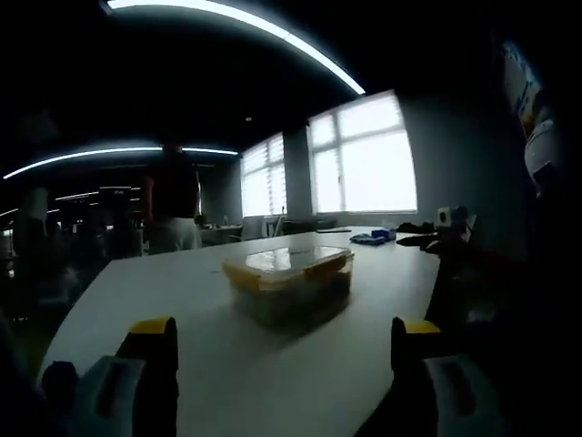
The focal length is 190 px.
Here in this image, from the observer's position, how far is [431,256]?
577mm

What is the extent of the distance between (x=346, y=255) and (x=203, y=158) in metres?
5.586

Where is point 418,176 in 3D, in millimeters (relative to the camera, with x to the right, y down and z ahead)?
(1591, -656, 1873)

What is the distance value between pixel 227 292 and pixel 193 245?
46.69 inches

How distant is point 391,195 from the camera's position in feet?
7.192

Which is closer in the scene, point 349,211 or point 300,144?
point 349,211

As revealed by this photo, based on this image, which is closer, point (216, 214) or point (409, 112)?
point (409, 112)

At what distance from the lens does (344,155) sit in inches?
103.47

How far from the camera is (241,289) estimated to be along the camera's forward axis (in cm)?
31.7

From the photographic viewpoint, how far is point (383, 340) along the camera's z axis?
0.209m

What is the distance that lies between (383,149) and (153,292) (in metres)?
2.702

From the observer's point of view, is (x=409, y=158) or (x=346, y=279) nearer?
(x=346, y=279)

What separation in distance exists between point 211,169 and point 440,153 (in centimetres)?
617.6

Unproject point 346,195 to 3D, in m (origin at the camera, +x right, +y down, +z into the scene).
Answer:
(0.866, -0.511, 2.700)

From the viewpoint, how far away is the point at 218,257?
2.787 feet

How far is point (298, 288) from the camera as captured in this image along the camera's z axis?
285mm

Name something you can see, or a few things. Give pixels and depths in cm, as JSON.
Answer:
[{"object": "white table", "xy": [218, 355], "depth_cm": 20.2}, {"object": "yellow-clipped lid", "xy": [289, 280], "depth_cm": 26.7}]

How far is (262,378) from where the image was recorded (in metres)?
0.166
